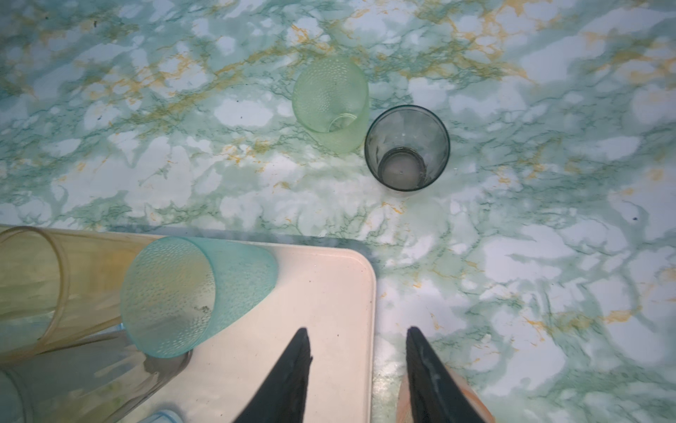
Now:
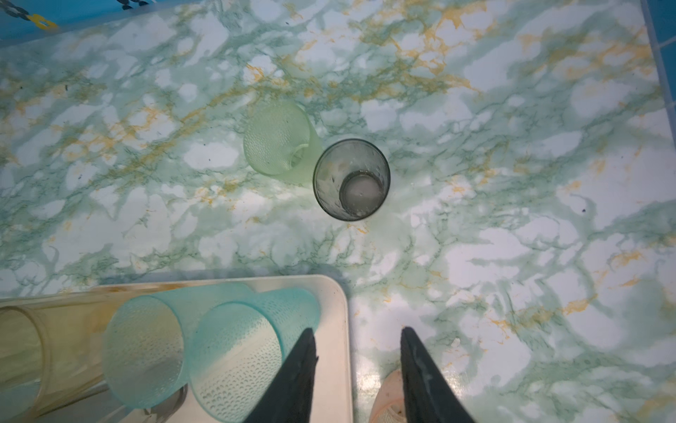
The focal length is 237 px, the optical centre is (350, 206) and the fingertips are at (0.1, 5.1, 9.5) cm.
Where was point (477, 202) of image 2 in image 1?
[522, 196]
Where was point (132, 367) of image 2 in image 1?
[150, 315]
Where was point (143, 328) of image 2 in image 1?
[164, 275]
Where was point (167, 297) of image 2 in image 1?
[198, 242]
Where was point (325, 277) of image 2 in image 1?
[353, 254]
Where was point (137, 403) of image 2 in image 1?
[156, 351]
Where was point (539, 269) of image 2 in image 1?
[582, 273]
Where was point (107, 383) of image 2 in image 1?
[122, 327]
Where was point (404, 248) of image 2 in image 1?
[441, 234]
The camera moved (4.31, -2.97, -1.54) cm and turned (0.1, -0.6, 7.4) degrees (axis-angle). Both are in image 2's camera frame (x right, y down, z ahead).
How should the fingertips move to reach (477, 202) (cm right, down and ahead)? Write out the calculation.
In image 1: (522, 196)
Lens distortion: small
Without the rotation = (522, 196) rotated by (-0.1, 0.6, -7.4) degrees = (523, 174)
Shift in x = 523 - 477 = 46 px
Pixels from centre = 523 - 350 = 173 px
Depth = (focal length * move right - pixels from centre * move ahead) / shift = (237 * 4.31 - 173 * (-1.54)) / 46 = (1021.47 - (-266.42)) / 46 = 1287.89 / 46 = 28.0 cm
Right of the camera = (x - centre x) * depth / focal length = (477 - 350) * 28.0 / 237 = 15.0 cm
Down from the camera = (y - centre y) * depth / focal length = (202 - 206) * 28.0 / 237 = -0.5 cm
From the fingertips = (right, down, depth) - fingertips = (15.0, -0.5, 28.0) - (0.1, 5.1, 9.5) = (14.9, -5.6, 18.5) cm
Would closing now pinch that exact spot? no
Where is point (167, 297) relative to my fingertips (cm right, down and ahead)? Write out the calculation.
In image 1: (198, 242)
Lens distortion: small
Without the rotation = (198, 242) rotated by (-0.1, 0.6, -7.4) degrees = (207, 261)
Shift in x = 207 - 167 = 40 px
Pixels from centre = 207 - 350 = -143 px
Depth = (focal length * move right - pixels from centre * move ahead) / shift = (237 * 4.31 - (-143) * (-1.54)) / 40 = (1021.47 - 220.22) / 40 = 801.25 / 40 = 20.0 cm
Right of the camera ~ -15.6 cm
Down from the camera ~ 7.2 cm
From the fingertips = (right, down, depth) - fingertips = (-15.6, 7.2, 20.0) - (0.1, 5.1, 9.5) = (-15.7, 2.1, 10.5) cm
Would closing now pinch that exact spot? no
